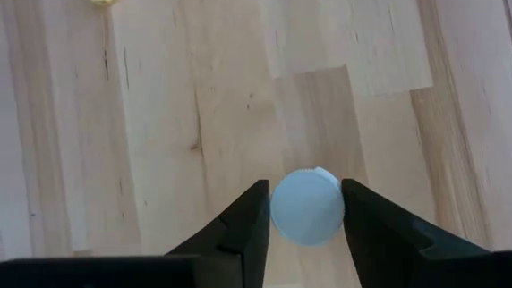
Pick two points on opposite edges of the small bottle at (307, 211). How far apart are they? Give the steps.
True size ≈ 2.6 cm
Opposite edges: (307, 169), (307, 245)
Size in pixels = 245 − 169 = 76 px
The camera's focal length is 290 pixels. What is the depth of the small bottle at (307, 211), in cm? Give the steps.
Distance from the camera = focal length × true size ÷ size in pixels = 290 × 2.6 ÷ 76 = 9.9 cm
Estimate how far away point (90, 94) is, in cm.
17.4
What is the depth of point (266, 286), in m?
0.16
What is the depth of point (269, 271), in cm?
15.6
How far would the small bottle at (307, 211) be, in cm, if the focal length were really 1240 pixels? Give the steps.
Distance from the camera = focal length × true size ÷ size in pixels = 1240 × 2.6 ÷ 76 = 42.4 cm
